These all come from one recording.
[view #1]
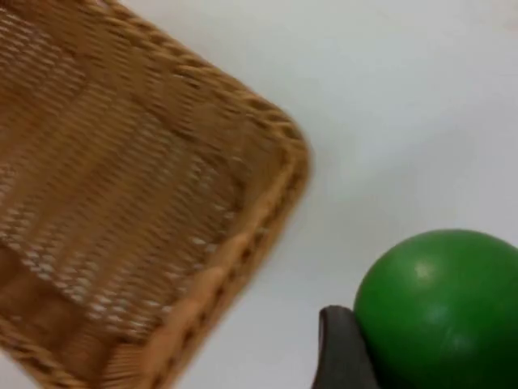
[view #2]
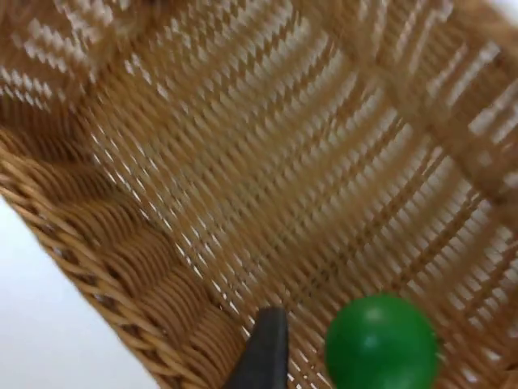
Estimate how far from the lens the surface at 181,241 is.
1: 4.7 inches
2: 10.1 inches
2
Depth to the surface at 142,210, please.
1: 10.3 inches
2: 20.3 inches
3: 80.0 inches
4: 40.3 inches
1
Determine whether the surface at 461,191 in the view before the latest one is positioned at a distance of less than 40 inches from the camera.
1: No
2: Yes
2
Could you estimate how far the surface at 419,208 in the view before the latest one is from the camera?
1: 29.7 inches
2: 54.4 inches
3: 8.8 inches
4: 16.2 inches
4
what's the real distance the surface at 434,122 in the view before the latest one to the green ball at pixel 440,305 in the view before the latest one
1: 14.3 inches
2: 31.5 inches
1
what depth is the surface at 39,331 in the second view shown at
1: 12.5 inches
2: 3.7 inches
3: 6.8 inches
1
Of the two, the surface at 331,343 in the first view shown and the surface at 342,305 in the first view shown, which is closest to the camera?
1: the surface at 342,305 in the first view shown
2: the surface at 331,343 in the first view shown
2
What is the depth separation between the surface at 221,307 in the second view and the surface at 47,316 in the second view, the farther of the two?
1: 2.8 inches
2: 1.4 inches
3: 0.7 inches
1
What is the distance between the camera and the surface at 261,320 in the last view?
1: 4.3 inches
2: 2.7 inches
1
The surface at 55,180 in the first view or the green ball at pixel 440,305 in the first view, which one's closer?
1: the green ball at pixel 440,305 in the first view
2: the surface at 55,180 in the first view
1
